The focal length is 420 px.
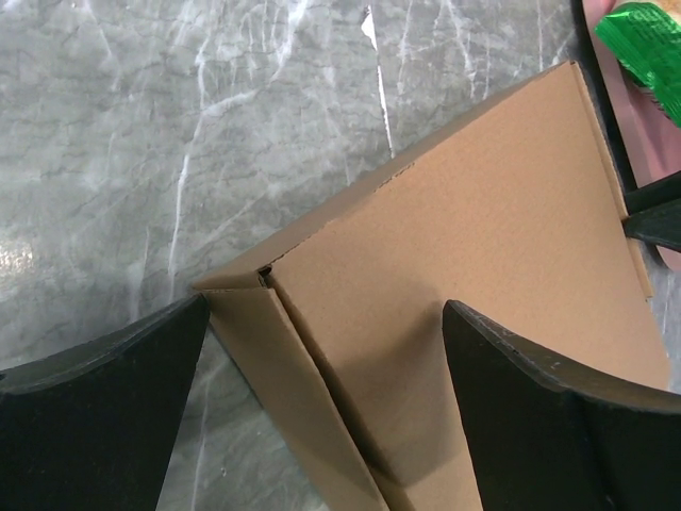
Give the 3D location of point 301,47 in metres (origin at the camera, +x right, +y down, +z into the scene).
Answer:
(-0.019, -0.109, 0.214)

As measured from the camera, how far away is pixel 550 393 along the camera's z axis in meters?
0.073

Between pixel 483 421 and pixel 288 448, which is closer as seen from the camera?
pixel 483 421

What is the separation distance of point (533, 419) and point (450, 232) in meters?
0.097

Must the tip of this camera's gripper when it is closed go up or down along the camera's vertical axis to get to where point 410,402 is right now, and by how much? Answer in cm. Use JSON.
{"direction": "down", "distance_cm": 3.3}

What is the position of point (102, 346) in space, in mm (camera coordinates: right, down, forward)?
(-55, 20, 95)

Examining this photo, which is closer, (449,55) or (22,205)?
(22,205)

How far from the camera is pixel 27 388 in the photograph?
69 millimetres

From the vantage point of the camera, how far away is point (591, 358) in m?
0.221

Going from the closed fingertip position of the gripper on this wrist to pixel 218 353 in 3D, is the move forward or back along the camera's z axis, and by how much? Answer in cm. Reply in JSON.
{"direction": "forward", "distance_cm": 2.6}

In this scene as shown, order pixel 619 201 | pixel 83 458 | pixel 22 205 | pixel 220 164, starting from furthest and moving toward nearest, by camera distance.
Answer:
pixel 619 201 → pixel 220 164 → pixel 22 205 → pixel 83 458

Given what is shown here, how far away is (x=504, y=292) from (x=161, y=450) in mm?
148

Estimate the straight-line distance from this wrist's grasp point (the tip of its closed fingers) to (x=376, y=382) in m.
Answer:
0.032

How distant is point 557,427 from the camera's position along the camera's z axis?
71 millimetres

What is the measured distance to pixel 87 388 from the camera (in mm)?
81

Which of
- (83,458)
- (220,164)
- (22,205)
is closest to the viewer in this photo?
(83,458)

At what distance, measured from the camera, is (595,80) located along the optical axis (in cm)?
43.0

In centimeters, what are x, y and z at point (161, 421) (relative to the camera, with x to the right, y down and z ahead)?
(-4.9, 4.5, 11.4)

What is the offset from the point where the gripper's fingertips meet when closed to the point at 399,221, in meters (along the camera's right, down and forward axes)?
(0.028, -0.031, 0.001)

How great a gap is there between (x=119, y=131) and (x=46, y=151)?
0.086 feet

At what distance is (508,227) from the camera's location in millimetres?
192

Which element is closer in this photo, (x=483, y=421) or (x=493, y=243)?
(x=483, y=421)

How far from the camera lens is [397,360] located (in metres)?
0.144

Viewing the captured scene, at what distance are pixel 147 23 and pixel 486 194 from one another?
0.160 meters

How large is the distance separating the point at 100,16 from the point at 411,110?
170 mm

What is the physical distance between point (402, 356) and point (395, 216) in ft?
0.162

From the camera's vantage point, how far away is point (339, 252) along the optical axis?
0.437 ft
